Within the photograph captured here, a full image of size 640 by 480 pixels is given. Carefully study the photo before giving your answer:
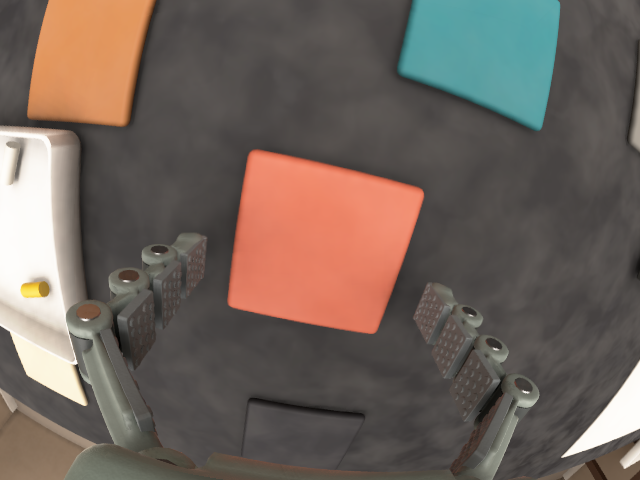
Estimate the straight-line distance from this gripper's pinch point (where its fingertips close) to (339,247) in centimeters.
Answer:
2.3

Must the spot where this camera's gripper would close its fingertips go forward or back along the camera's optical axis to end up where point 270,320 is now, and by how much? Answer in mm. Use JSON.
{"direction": "forward", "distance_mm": 35}

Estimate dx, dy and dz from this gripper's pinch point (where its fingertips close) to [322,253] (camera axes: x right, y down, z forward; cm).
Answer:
(0.3, -1.4, 1.1)

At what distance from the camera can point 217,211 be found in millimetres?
159

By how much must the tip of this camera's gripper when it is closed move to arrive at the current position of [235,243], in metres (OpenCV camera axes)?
(-0.042, -0.019, 0.010)

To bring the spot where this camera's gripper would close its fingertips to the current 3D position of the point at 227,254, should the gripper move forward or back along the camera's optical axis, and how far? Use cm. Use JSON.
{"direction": "forward", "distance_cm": 2.0}

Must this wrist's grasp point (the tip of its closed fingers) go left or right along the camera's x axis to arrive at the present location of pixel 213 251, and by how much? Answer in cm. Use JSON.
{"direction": "left", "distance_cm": 5.7}

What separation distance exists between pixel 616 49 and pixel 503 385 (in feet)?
0.77

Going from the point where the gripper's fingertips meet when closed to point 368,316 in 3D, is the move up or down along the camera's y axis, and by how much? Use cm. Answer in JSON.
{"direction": "down", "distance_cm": 2.3}

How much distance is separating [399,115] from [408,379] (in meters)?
0.17

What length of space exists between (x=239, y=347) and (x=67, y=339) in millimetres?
146

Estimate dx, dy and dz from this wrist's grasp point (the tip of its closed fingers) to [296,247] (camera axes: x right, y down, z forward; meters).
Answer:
(-0.010, -0.017, 0.010)

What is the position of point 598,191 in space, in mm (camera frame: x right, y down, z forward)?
(192, -34, 155)

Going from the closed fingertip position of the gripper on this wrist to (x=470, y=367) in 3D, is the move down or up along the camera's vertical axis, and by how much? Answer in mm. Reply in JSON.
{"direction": "down", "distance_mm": 26}

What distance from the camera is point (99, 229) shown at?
0.16m

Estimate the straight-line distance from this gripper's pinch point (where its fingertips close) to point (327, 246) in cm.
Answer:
2.1

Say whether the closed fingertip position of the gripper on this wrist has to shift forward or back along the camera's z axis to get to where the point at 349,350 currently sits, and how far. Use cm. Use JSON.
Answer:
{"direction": "forward", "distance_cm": 4.4}

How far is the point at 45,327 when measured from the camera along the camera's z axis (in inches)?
7.11

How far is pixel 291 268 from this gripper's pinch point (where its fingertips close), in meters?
0.02

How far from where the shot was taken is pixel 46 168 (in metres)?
0.14
